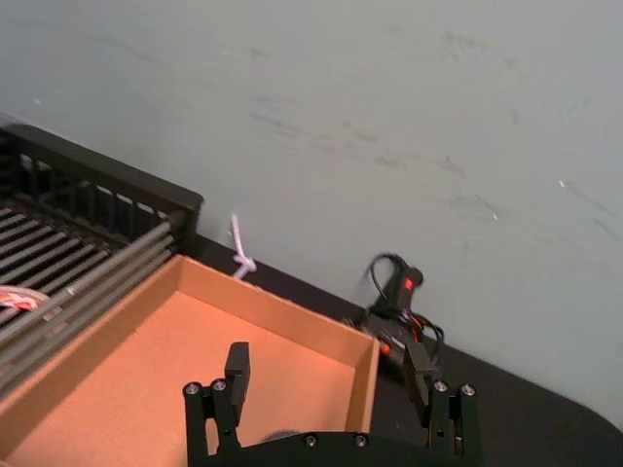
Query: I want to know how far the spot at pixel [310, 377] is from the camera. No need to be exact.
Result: Estimated at 33 centimeters.
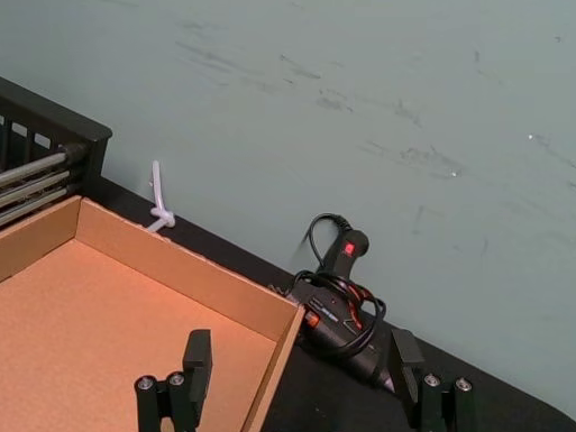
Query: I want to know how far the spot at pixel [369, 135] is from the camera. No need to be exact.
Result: Estimated at 38 centimeters.
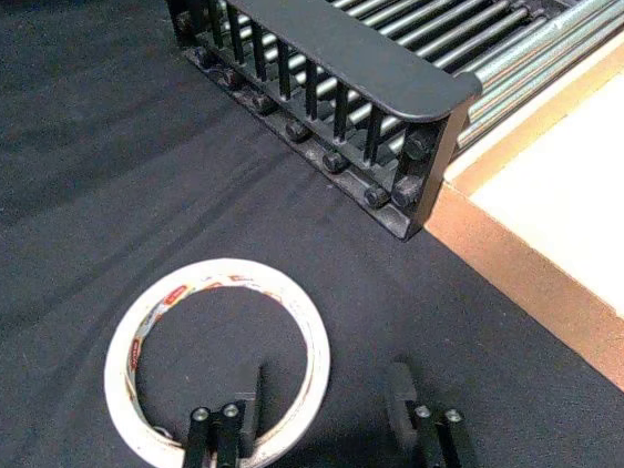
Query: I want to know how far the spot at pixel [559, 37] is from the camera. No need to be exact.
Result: Estimated at 20 centimeters.
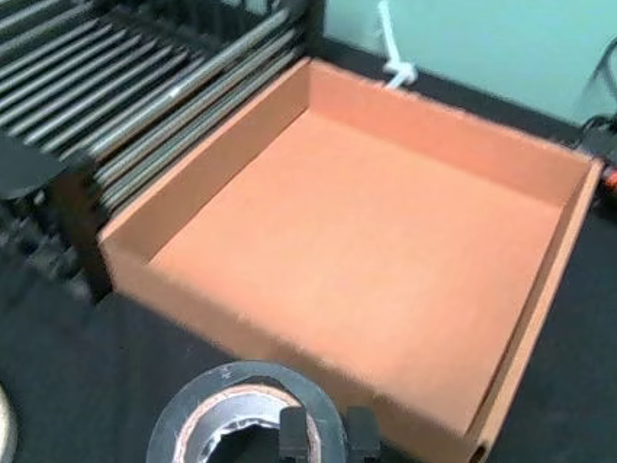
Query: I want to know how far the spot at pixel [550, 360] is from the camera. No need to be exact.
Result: Estimated at 28 centimeters.
